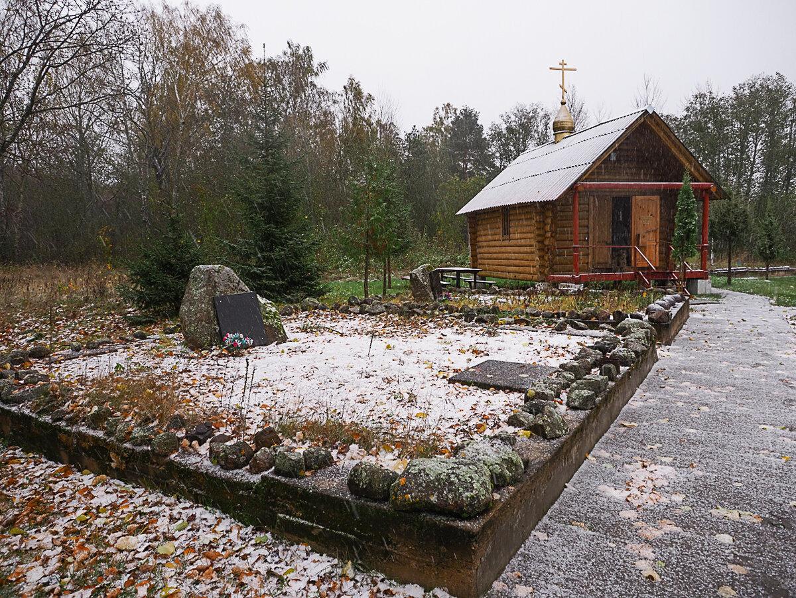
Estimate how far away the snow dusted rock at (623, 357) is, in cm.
529.3
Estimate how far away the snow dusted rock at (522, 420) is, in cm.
356.6
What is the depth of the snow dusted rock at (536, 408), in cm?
378.9
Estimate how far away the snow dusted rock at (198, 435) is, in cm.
346.9
